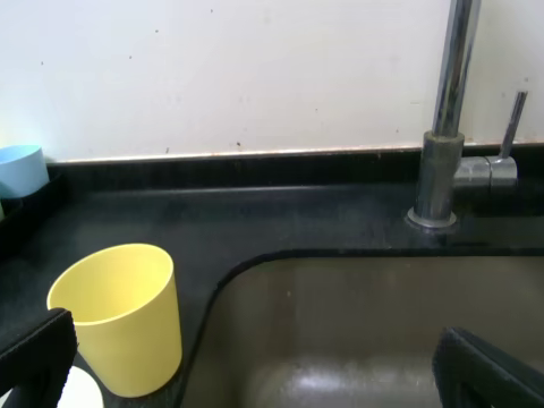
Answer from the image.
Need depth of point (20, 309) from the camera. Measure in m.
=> 0.330
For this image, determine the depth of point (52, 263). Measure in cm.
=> 38.8
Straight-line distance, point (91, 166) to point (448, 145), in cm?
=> 44.4
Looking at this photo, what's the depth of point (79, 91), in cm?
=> 47.4
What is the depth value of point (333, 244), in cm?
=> 38.5
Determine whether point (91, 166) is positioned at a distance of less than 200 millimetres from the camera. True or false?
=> false
